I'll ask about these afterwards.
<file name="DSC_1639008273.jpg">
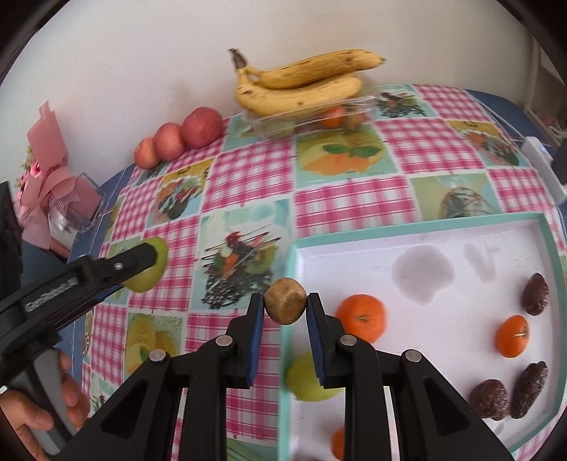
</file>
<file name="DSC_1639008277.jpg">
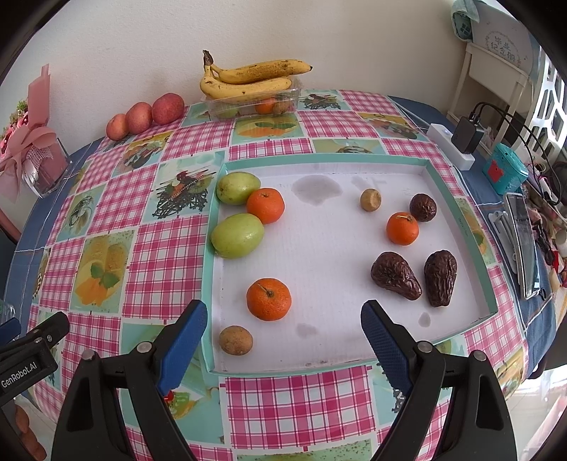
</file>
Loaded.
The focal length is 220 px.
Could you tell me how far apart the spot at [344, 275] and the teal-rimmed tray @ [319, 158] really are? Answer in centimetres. 14.8 cm.
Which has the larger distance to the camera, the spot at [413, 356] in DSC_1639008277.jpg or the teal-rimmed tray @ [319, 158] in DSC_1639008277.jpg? The teal-rimmed tray @ [319, 158] in DSC_1639008277.jpg.
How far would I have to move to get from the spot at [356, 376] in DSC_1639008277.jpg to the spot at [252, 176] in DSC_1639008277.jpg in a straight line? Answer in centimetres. 22.5 cm.
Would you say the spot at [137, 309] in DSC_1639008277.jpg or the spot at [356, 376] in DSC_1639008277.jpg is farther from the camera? The spot at [137, 309] in DSC_1639008277.jpg.
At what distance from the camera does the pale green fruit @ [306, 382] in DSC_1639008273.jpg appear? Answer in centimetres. 12.0 cm.
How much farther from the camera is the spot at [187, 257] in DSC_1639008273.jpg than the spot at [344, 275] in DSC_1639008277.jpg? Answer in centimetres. 4.6 cm.
